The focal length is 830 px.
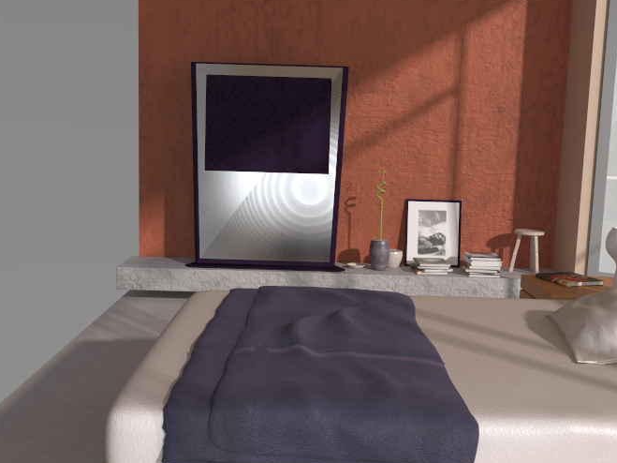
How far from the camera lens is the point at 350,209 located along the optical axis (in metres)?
6.95

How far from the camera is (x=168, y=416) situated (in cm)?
233

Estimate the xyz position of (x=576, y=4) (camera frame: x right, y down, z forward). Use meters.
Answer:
(2.12, -1.80, 6.65)

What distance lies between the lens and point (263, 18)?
266 inches

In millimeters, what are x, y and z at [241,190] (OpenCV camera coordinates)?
(-525, -316, 6479)

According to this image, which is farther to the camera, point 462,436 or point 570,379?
point 570,379

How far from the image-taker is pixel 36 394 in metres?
4.18

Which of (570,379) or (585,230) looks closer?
(570,379)

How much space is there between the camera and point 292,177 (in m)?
6.47

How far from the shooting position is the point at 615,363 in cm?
295

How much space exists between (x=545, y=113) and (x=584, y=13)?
836 millimetres

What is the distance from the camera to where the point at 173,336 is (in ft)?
10.3

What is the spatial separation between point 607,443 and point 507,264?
15.6 feet

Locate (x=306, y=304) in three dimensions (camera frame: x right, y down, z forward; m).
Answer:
(-0.01, 0.32, 3.67)

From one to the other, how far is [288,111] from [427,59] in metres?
1.26

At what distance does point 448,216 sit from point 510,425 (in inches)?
183

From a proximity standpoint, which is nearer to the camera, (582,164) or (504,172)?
(582,164)

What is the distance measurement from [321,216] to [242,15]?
177 cm

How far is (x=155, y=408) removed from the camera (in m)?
2.37

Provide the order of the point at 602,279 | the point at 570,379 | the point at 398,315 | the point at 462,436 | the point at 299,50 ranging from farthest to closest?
the point at 299,50
the point at 602,279
the point at 398,315
the point at 570,379
the point at 462,436

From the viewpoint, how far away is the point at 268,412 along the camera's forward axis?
231cm

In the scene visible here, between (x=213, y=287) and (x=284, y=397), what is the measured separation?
413cm

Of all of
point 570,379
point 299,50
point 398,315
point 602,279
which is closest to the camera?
point 570,379
